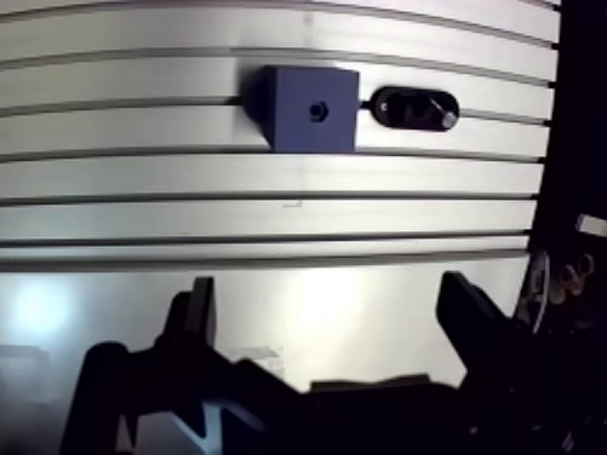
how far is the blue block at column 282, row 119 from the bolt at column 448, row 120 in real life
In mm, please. around 178 millimetres
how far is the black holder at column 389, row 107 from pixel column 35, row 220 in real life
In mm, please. around 397 millimetres
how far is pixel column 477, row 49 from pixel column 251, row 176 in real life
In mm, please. around 296 millimetres
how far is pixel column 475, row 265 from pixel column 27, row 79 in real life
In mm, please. around 562 millimetres
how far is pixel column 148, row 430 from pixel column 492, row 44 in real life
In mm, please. around 655 millimetres
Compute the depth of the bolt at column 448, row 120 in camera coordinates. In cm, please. around 45.2 centimetres
